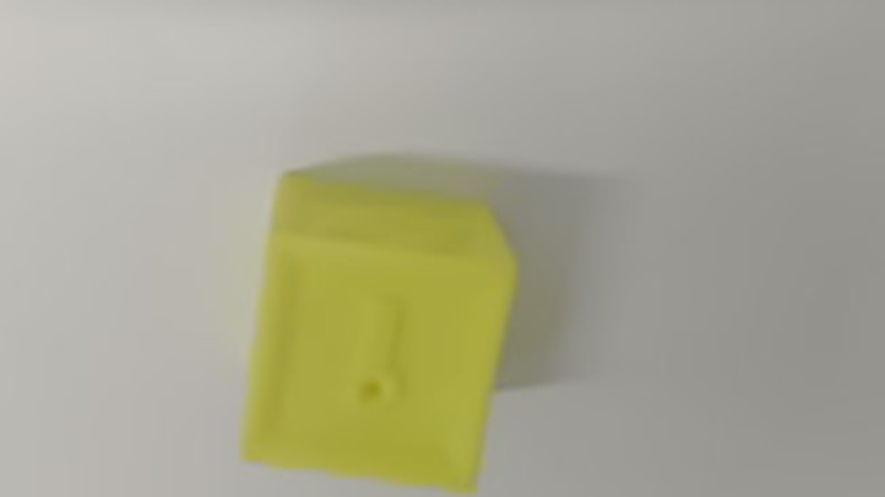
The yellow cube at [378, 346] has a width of 5.2cm.
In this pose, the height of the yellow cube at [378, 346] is 5.1cm.
